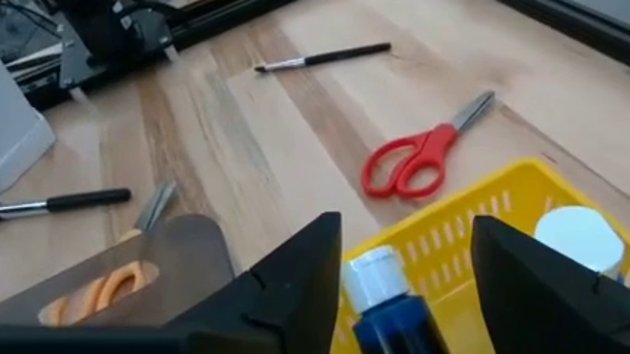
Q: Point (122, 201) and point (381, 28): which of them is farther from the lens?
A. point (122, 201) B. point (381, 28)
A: B. point (381, 28)
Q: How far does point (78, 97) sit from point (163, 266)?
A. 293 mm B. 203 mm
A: A. 293 mm
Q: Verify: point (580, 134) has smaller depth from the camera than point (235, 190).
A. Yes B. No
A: A. Yes
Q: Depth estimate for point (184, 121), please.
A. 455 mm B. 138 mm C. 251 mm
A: A. 455 mm
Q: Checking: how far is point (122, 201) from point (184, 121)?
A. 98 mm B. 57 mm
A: A. 98 mm
